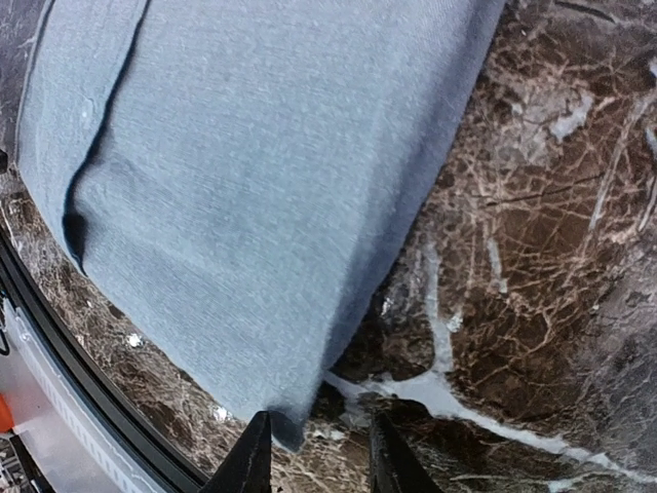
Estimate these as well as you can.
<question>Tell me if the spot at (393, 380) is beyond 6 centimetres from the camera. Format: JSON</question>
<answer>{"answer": true}</answer>
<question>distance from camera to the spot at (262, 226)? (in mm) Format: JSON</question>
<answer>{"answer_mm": 94}</answer>
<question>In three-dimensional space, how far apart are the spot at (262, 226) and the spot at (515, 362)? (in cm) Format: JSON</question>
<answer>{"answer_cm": 7.8}</answer>
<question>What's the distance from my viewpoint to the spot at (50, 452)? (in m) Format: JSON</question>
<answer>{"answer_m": 0.313}</answer>
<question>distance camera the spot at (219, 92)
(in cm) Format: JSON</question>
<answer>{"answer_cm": 9.0}</answer>
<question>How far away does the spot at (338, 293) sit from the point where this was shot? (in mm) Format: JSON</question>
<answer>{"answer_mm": 89}</answer>
